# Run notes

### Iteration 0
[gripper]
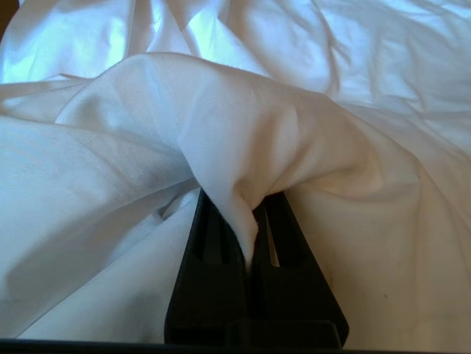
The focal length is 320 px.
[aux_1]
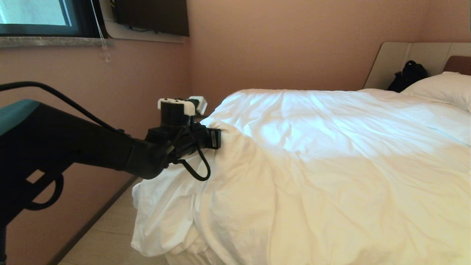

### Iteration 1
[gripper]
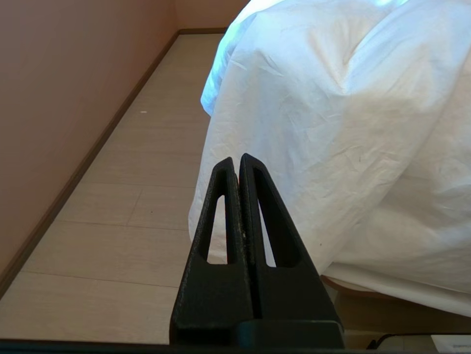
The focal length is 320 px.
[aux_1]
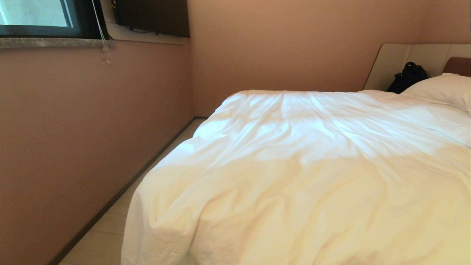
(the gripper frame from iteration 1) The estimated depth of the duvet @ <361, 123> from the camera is twelve inches.
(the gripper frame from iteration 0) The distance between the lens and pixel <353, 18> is twenty-one inches.
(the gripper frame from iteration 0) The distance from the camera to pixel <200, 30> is seventeen inches.
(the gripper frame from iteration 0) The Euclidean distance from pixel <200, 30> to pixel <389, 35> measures eleven inches.
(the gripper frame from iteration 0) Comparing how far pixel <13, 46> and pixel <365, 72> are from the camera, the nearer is pixel <13, 46>.
